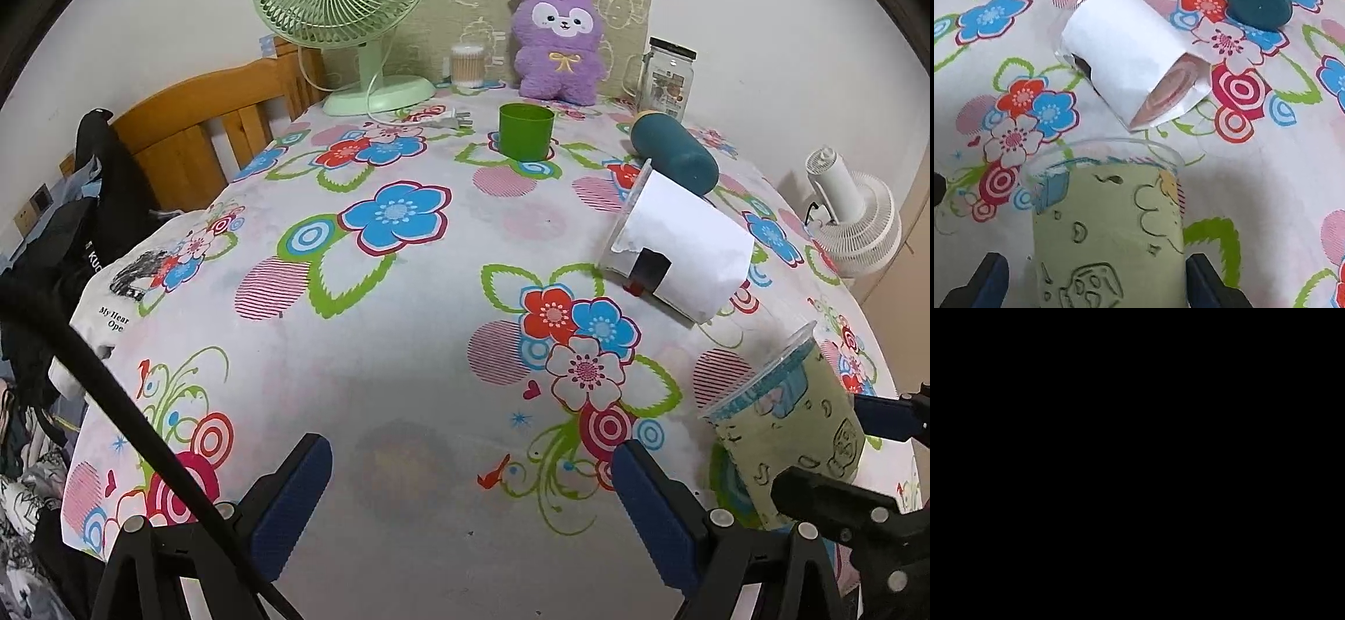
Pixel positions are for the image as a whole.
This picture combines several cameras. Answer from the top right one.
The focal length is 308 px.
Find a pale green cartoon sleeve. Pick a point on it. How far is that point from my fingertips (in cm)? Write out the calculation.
Where the fingertips would meet: at (1097, 264), depth ≈ 12.9 cm
Pale green cartoon sleeve: at (1110, 244), depth ≈ 10.2 cm
Ahead = object depth − fingertip depth = 10.2 − 12.9 = -2.7 cm
Right of the fingertips ≈ 0.4 cm
Down from the fingertips ≈ -1.5 cm
Straight-line distance = √(ahead² + right² + down²) = √((-2.7)² + 0.4² + (-1.5)²) = 3.1 cm
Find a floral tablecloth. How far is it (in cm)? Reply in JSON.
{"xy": [1322, 159], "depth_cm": 17.7}
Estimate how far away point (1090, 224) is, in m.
0.105
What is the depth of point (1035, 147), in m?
0.201
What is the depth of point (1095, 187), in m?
0.109
